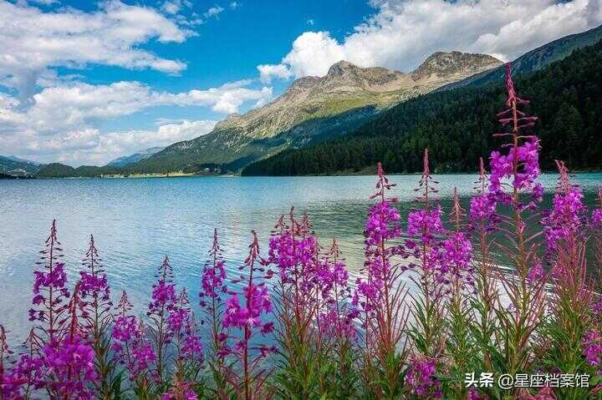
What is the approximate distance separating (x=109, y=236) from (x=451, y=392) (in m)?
47.6

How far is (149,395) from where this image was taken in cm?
898

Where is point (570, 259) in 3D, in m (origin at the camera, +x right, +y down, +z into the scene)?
(5.28, 1.16, 7.47)

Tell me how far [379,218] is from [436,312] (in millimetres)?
3532

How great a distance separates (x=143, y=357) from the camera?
29.8ft

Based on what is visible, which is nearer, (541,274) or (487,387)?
(487,387)

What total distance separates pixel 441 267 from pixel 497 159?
4942 mm

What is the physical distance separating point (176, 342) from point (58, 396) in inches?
473

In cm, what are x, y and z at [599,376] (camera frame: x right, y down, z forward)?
(468, 277, 599)

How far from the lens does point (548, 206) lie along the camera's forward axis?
51406 mm

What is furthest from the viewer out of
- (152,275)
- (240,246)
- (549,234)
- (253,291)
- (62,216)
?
(62,216)

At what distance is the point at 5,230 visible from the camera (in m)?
51.2

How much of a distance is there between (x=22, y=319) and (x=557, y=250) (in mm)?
23419

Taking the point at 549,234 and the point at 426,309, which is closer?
the point at 426,309

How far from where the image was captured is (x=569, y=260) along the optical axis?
23.7ft

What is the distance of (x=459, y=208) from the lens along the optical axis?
31.5 ft

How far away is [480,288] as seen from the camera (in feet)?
28.5

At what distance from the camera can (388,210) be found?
6641 mm

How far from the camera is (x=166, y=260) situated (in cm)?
1180

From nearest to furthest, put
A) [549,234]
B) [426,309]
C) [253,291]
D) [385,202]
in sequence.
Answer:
[253,291] < [385,202] < [426,309] < [549,234]

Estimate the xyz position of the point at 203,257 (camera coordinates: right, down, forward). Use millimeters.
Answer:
(-8599, 5093, 33688)

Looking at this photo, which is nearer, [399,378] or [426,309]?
[399,378]

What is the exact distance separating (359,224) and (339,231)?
5779mm
